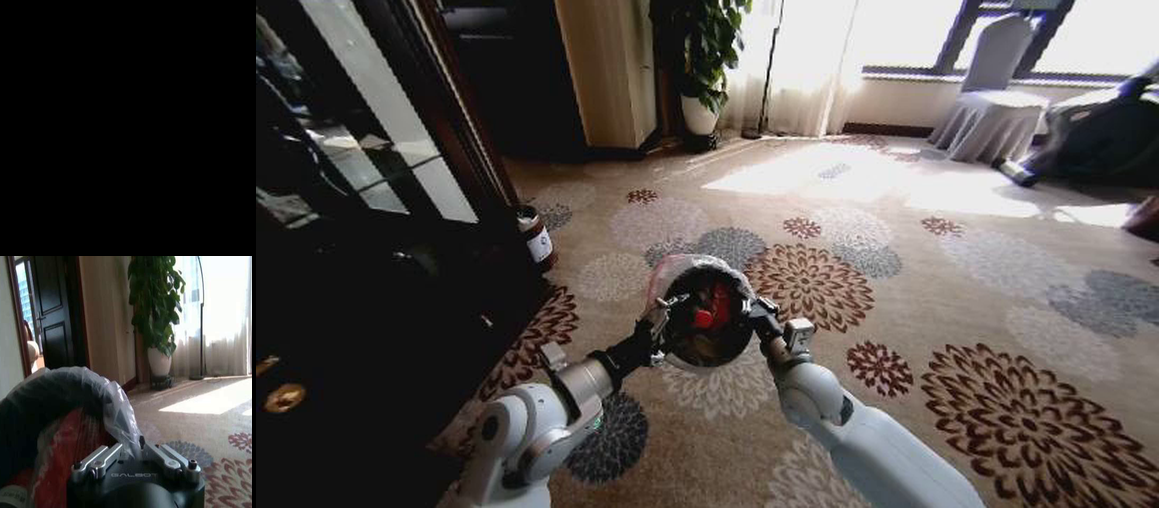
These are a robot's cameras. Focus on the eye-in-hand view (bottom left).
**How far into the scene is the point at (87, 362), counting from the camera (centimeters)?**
about 228.2 centimeters

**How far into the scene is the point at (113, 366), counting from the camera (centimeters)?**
about 225.9 centimeters

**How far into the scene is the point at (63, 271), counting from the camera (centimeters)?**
about 209.9 centimeters

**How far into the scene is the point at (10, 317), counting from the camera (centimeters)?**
about 123.7 centimeters

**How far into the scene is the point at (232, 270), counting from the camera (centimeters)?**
about 236.4 centimeters

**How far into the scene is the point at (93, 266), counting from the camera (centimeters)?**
about 213.0 centimeters

